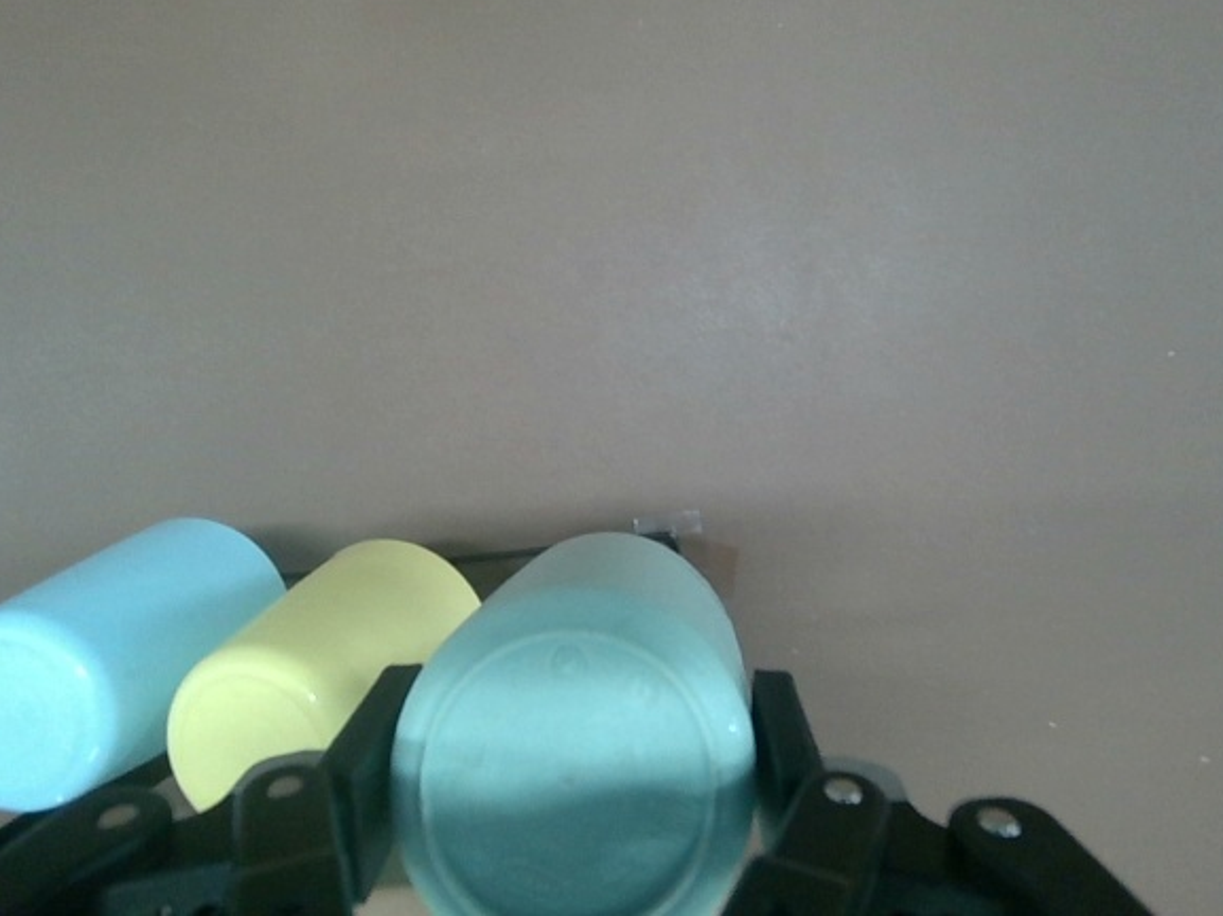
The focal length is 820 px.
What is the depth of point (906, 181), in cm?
37.2
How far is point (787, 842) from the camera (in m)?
0.101
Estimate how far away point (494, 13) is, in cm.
37.9
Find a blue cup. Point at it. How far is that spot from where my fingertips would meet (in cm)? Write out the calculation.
Where the fingertips would meet: at (593, 709), depth ~ 16.4 cm
Blue cup: at (75, 666), depth ~ 22.5 cm
Forward = object depth - fingertip depth = 22.5 - 16.4 = 6.1 cm
Right of the fingertips ~ -14.8 cm
Down from the fingertips ~ 1.1 cm
Straight-line distance = sqrt(forward**2 + right**2 + down**2) = sqrt(6.1**2 + (-14.8)**2 + 1.1**2) = 16.0 cm
